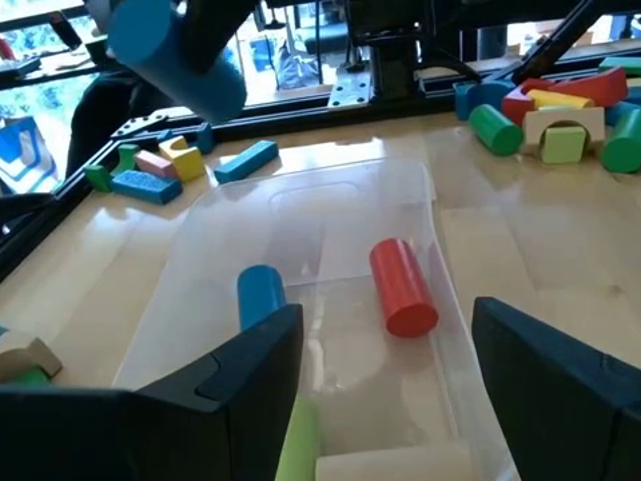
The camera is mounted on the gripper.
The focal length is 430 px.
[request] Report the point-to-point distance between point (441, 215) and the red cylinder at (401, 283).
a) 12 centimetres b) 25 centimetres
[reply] a
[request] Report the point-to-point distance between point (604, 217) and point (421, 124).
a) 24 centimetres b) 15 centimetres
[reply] a
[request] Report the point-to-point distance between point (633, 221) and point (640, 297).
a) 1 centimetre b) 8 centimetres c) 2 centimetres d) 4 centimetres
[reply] b
